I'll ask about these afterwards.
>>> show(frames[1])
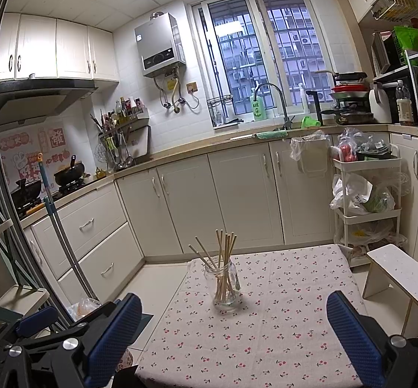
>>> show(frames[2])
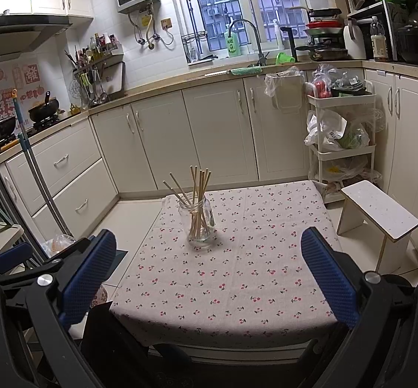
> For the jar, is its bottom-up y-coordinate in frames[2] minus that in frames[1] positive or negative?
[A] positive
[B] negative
A
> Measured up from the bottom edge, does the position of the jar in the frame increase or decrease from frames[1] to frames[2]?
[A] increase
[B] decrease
A
